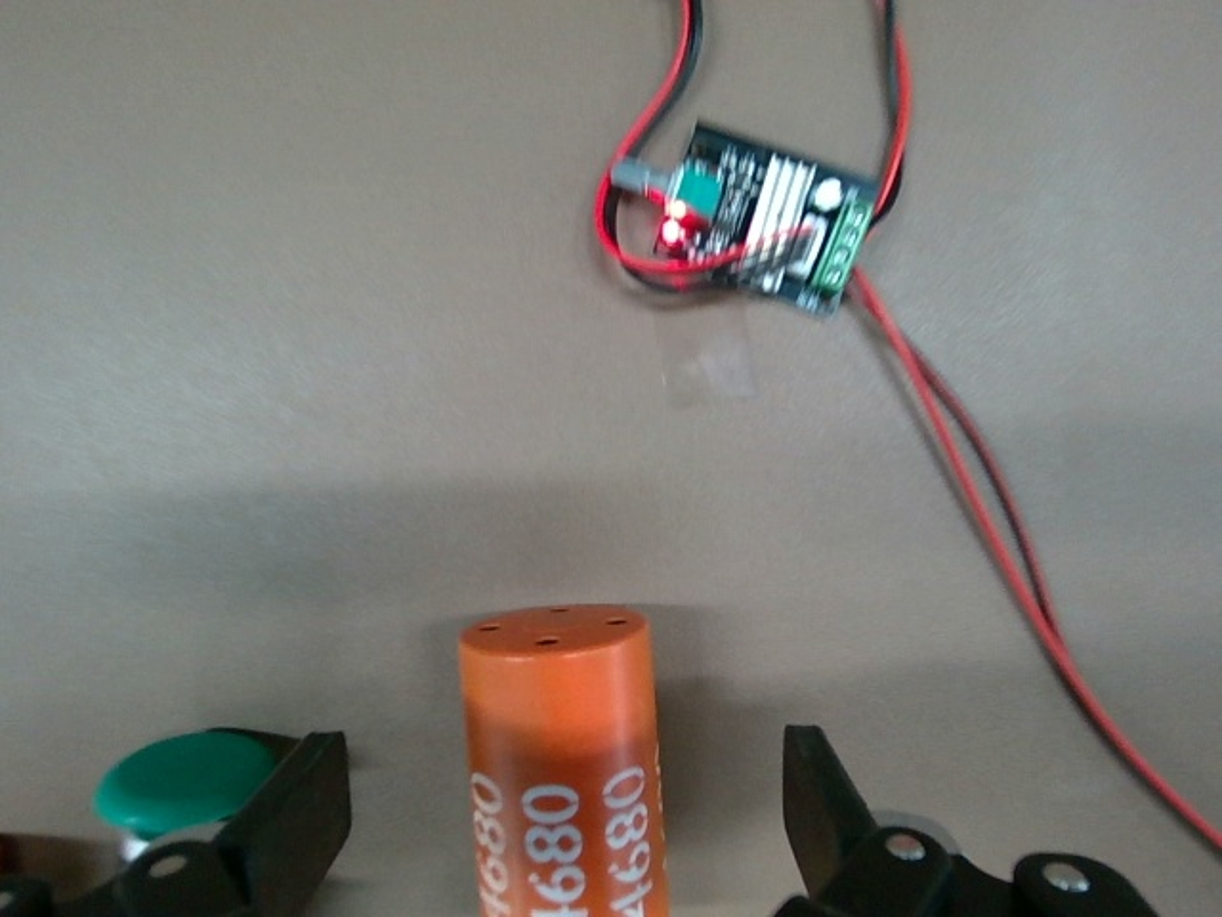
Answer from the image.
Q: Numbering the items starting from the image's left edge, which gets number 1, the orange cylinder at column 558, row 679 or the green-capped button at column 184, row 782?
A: the green-capped button
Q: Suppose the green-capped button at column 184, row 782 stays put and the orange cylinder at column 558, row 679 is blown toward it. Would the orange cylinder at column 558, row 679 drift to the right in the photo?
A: no
